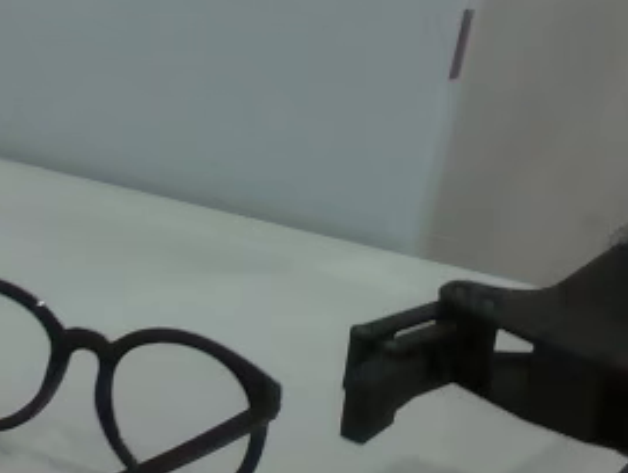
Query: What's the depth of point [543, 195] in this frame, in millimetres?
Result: Point [543, 195] sits about 1810mm away.
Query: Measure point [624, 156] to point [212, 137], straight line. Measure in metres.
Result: approx 1.002m
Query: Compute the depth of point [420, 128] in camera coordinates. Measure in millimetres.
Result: Maybe 881mm.
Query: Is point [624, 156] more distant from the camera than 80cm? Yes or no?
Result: Yes.
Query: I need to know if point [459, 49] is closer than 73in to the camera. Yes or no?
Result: Yes.
